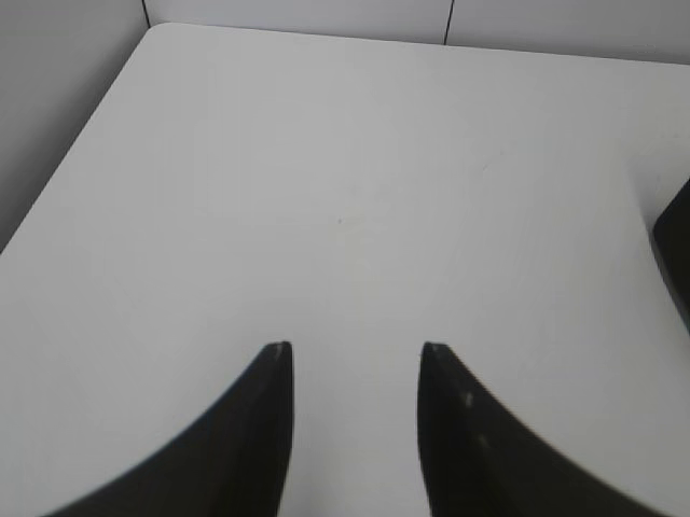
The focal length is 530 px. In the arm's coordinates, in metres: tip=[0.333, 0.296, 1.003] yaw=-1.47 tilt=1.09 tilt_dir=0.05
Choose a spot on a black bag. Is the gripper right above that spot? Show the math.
Black bag: pixel (674, 253)
Where the gripper would land: below the picture
Offset right in the picture ≈ 0.260 m
Offset up in the picture ≈ 0.210 m
Picture right, in the arm's axes = (cos(yaw), sin(yaw)) = (cos(-1.47), sin(-1.47)) = (0.101, -0.995)
Picture up, in the arm's axes = (-sin(yaw), cos(yaw)) = (0.995, 0.101)
Move = offset right × picture right + offset up × picture up = 0.260 × (0.101, -0.995) + 0.210 × (0.995, 0.101) = (0.235, -0.237) m
Goal = tip + move = (0.333, 0.296) + (0.235, -0.237) = (0.568, 0.059) m
Distance to move = √(0.235² + (-0.237)²) = 0.334 m
Lined up (within 0.02 m)? 0.334 ≥ 0.02, so no
